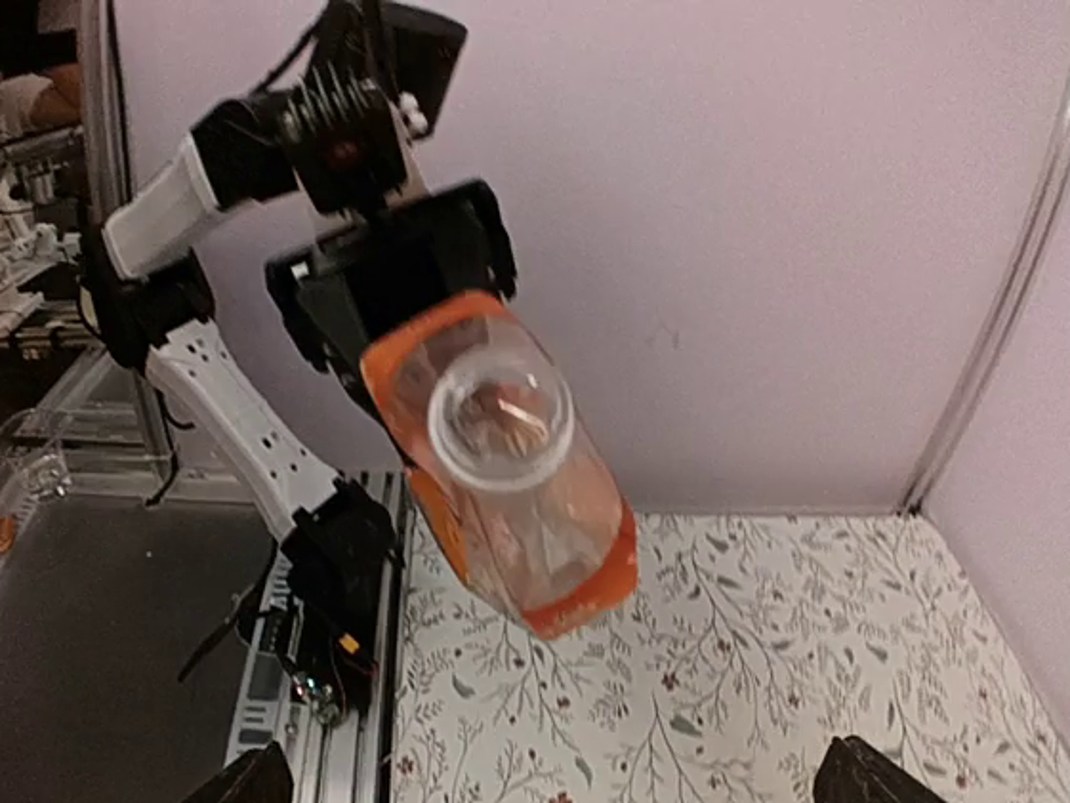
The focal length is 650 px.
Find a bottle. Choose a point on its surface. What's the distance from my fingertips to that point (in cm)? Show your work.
Where the fingertips would meet: at (553, 786), depth ≈ 9.3 cm
Bottle: at (531, 519), depth ≈ 15.1 cm
Ahead = object depth − fingertip depth = 15.1 − 9.3 = 5.8 cm
Right of the fingertips ≈ -0.5 cm
Down from the fingertips ≈ -3.7 cm
Distance = √(ahead² + right² + down²) = √(5.8² + (-0.5)² + (-3.7)²) = 6.9 cm
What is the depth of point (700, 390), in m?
0.73
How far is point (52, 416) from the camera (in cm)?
75.8
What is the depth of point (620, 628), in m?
0.62
